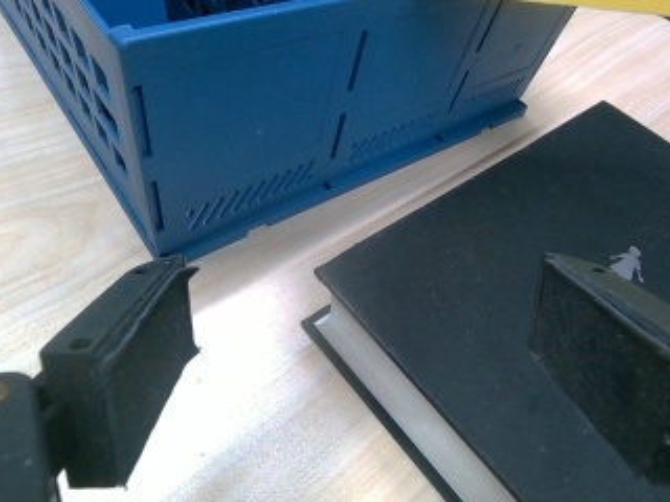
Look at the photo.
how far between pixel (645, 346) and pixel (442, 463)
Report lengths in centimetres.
The actual distance between pixel (645, 346) and pixel (442, 463) is close to 9.7 cm.
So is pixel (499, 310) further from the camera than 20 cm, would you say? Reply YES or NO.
NO
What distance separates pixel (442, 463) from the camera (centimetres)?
The camera is separated from pixel (442, 463) by 14.6 cm.
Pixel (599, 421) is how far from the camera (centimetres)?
Pixel (599, 421) appears at a camera distance of 7.8 cm.
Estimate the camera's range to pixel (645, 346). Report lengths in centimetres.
In camera coordinates, pixel (645, 346) has a depth of 6.7 cm.
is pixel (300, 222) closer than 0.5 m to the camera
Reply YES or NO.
YES
